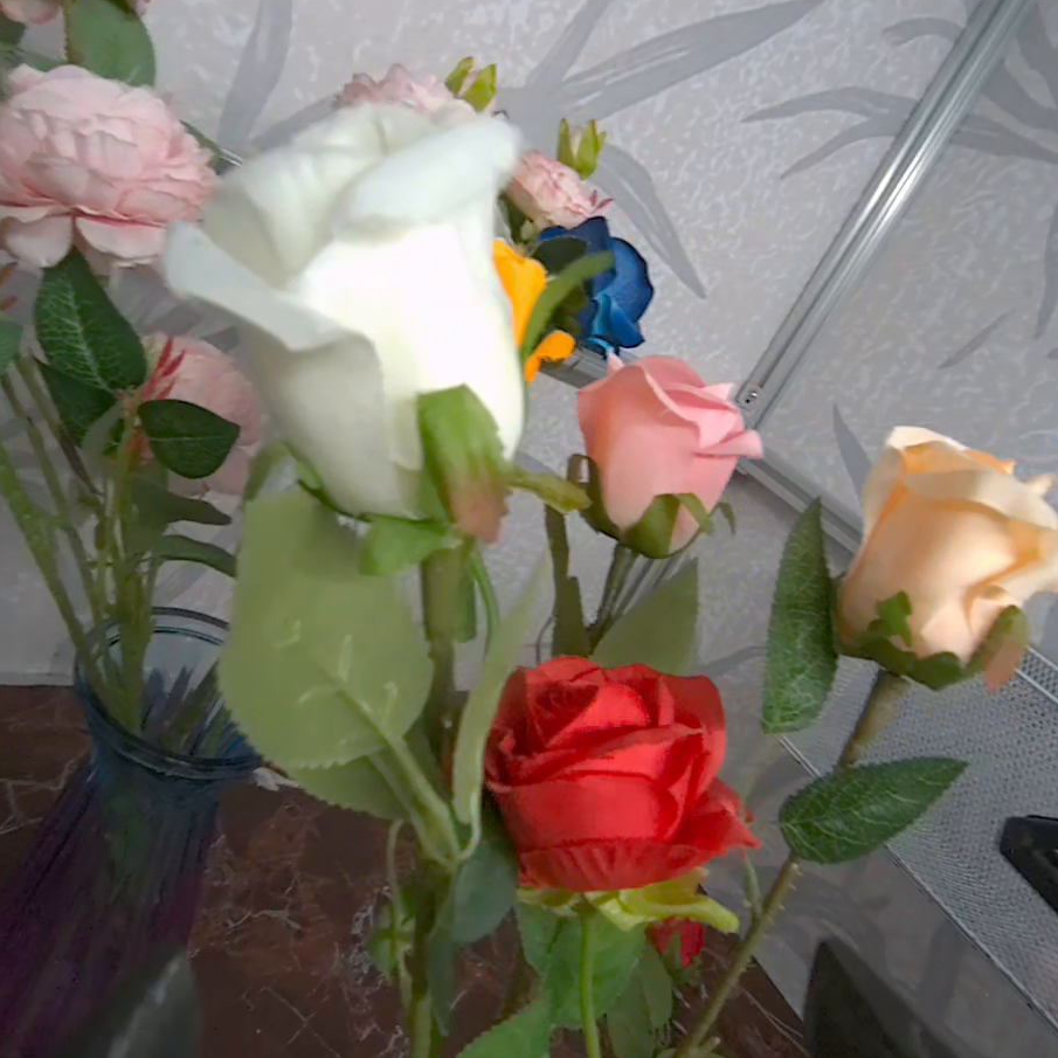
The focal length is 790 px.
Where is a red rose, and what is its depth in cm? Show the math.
Position in the image: (616, 800)
Endpoints: (582, 658), (640, 886)
Span in pixels = √((640 − 582)² + (886 − 658)²) = 235 px
Real span ≈ 6.1 cm
Distance from the camera = focal length × real span / span in pixels = 790 × 6.1 / 235 = 20.5 cm
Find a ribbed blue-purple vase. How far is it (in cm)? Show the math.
Position in the image: (102, 893)
Endpoints: (45, 817), (203, 880)
Span in pixels = √((203 − 45)² + (880 − 817)²) = 170 px
Real span ≈ 8.0 cm
Distance from the camera = focal length × real span / span in pixels = 790 × 8.0 / 170 = 37.2 cm
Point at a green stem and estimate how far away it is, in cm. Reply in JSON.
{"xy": [788, 873], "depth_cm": 21.3}
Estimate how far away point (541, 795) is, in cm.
18.8
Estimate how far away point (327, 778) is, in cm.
13.0
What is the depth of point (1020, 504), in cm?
17.8
